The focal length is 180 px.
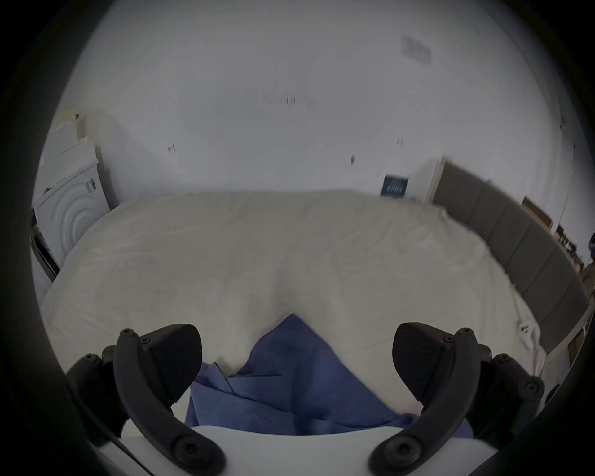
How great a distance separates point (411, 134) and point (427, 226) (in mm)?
550

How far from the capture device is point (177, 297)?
12.89 inches

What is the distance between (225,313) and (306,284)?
0.631 ft

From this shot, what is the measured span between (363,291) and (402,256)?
0.702 feet

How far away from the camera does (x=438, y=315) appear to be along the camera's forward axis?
0.317m

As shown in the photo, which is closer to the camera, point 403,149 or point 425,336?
point 425,336

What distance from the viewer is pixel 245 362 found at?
24.6 centimetres

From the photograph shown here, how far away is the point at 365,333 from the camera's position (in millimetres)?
301

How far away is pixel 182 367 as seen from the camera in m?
0.057

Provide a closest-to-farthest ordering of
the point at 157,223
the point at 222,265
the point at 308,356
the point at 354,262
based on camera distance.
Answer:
the point at 308,356, the point at 222,265, the point at 354,262, the point at 157,223

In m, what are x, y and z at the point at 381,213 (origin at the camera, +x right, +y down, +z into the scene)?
(0.365, -0.107, 0.706)

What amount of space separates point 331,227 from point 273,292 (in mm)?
321

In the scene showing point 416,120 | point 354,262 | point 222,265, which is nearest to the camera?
point 222,265

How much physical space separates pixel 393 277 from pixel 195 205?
798 mm

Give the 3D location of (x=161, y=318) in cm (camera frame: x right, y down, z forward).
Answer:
(-29.5, 17.2, 27.8)

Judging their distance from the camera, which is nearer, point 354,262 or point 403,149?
point 354,262

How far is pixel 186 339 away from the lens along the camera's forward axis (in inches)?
2.69

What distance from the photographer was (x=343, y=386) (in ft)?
0.710

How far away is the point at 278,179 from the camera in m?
0.881

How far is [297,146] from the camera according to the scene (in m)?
0.783

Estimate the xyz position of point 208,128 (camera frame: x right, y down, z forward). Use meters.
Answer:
(-0.443, -0.544, 0.680)

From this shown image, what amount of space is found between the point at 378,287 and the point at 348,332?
0.149 metres

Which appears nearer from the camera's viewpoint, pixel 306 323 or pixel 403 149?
pixel 306 323
